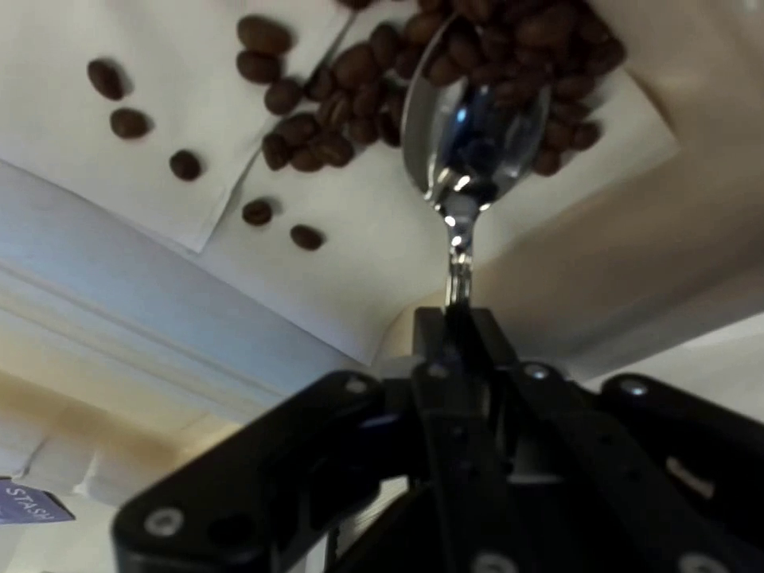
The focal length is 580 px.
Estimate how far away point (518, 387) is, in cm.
12.1
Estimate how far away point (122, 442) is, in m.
0.309
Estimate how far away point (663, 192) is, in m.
0.154
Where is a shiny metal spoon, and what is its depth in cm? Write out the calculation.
Location: (469, 142)
Edge pixels: (403, 139), (511, 188)
Size in pixels = √((511 − 403)² + (188 − 139)²) = 119 px
Real size ≈ 3.2 cm
Depth = focal length × real size ÷ size in pixels = 580 × 3.2 ÷ 119 = 15.6 cm
